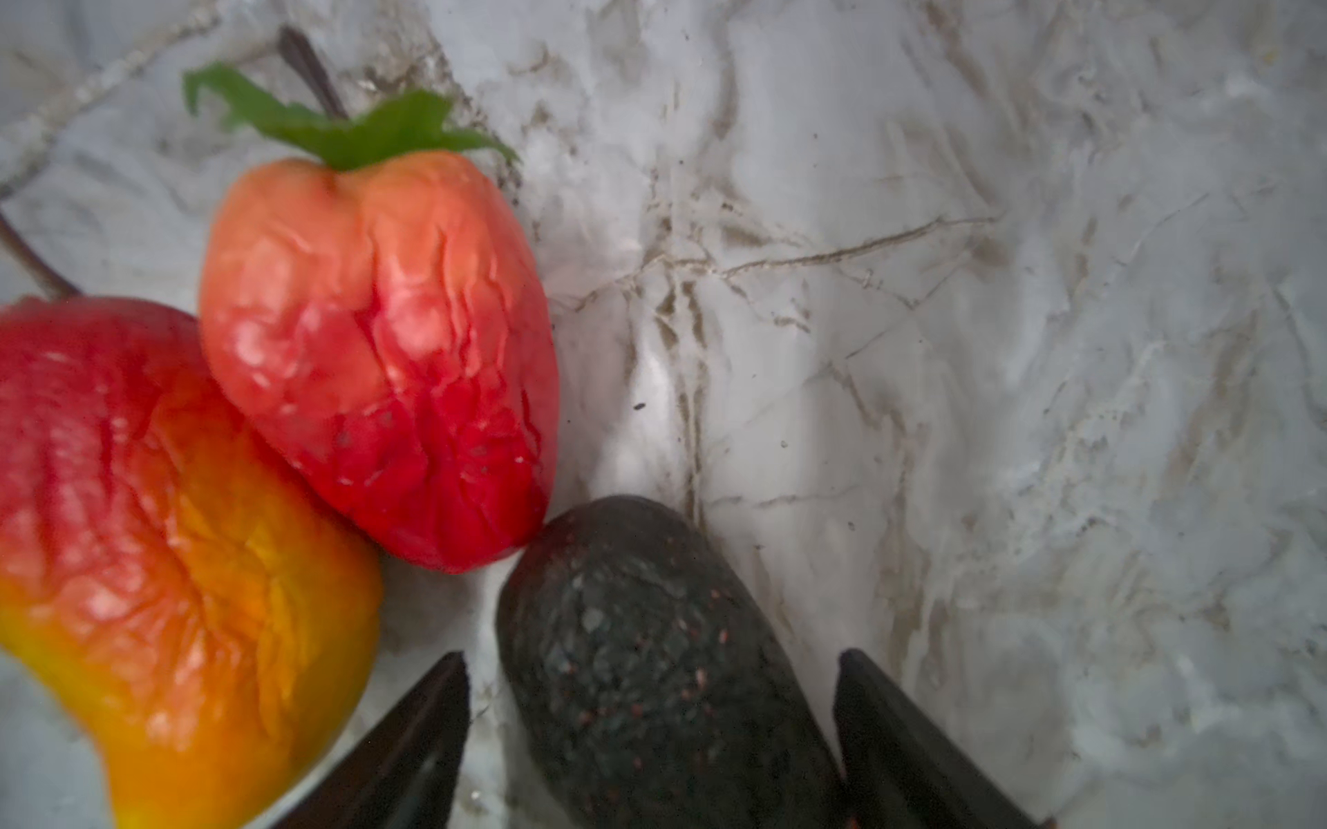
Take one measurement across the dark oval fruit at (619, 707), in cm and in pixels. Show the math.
Actual size ≈ 4.3 cm
Edges: (531, 749), (773, 637)
Size in the image = √((773 - 531)² + (749 - 637)²) = 267 px
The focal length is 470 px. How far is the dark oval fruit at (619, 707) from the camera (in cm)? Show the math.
Depth = focal length × actual size / size in the image = 470 × 4.3 / 267 = 7.6 cm
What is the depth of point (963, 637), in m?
0.135
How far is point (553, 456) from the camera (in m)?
0.093
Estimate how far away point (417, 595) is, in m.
0.106
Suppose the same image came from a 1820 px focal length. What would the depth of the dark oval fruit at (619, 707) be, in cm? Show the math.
Depth = focal length × actual size / size in the image = 1820 × 4.3 / 267 = 29.3 cm
